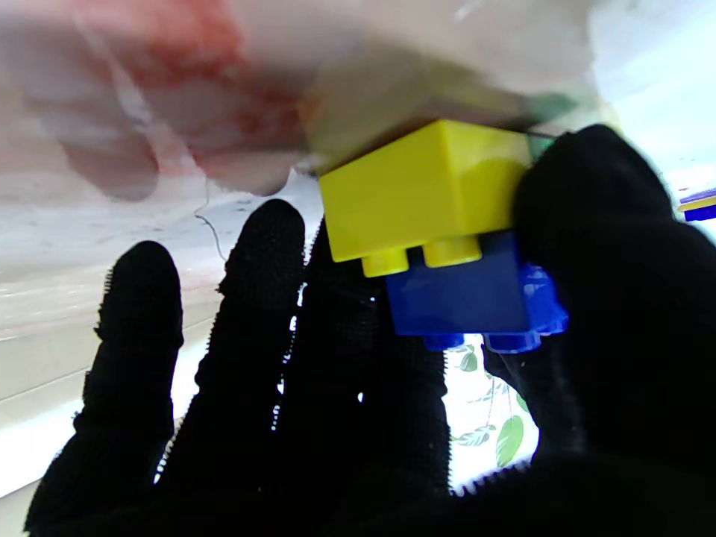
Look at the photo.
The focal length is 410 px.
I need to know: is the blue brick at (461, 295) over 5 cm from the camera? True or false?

true

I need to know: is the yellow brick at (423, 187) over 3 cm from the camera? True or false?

true

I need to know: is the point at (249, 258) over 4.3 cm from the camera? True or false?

true

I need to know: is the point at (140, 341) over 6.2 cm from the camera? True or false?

true

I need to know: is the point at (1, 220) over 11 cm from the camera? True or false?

false

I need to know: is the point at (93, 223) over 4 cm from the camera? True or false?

true

